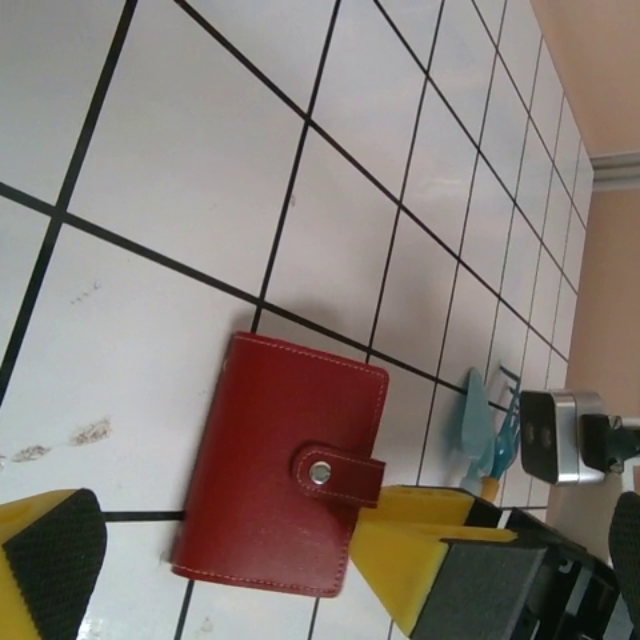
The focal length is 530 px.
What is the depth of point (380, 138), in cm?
32.8
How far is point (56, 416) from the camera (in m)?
0.180
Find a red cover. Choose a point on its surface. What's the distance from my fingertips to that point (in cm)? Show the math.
Where the fingertips would meet: pixel (357, 515), depth: about 9.4 cm
Red cover: pixel (294, 410), depth: about 23.3 cm
Forward = object depth - fingertip depth = 23.3 - 9.4 = 13.9 cm
Right of the fingertips: about -2.6 cm
Down from the fingertips: about 0.4 cm
Distance = sqrt(forward^2 + right^2 + down^2) = sqrt(13.9^2 + (-2.6)^2 + 0.4^2) = 14.1 cm
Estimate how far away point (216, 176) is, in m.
0.228
